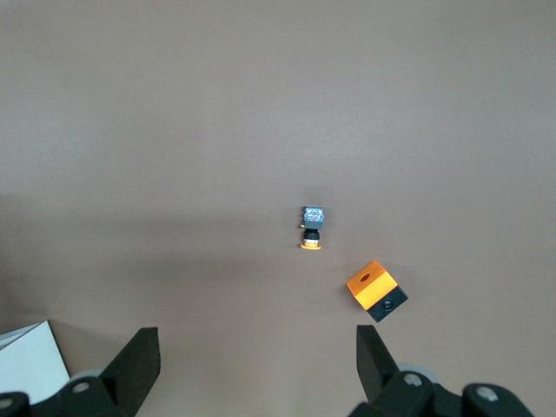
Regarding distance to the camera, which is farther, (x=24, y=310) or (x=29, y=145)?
(x=24, y=310)

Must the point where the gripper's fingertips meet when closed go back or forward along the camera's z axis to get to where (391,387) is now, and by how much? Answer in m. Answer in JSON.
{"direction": "back", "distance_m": 0.059}

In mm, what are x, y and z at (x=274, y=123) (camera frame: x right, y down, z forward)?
(-9, -156, 610)

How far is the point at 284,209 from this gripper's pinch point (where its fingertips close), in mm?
470

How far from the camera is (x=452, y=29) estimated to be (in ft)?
1.938

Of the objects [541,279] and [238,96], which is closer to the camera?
[238,96]

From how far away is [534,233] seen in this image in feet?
2.094

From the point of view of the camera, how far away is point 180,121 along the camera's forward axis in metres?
0.608

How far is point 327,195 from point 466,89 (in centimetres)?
31.5

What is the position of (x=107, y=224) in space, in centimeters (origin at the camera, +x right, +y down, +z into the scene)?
(-32.6, 2.8, 63.1)

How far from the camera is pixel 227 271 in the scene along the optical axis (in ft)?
2.114

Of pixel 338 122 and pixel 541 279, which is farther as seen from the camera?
pixel 541 279

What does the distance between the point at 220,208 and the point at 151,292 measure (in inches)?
8.37

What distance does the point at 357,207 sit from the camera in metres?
0.630

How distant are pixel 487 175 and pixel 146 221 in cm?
64.6

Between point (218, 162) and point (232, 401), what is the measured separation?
1.589ft

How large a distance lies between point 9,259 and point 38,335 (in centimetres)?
15.6

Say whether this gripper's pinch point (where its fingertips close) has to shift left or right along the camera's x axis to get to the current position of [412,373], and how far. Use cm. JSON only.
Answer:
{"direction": "right", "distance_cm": 5.3}

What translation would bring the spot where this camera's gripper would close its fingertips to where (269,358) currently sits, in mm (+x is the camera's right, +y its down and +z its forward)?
(-10, 237, 505)

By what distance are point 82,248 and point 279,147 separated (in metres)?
0.421

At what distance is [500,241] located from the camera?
0.640 meters

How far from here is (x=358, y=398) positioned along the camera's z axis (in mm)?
682

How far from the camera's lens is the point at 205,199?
2.055ft

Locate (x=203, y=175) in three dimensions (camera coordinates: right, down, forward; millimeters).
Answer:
(-141, -64, 621)

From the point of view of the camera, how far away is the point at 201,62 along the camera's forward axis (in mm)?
595
